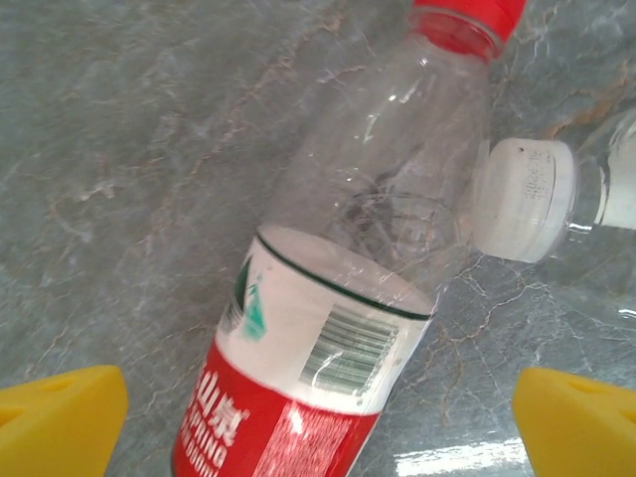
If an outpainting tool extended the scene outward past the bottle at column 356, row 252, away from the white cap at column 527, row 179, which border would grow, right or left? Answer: left
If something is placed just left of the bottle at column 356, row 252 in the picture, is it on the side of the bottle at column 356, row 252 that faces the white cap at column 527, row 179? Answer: no
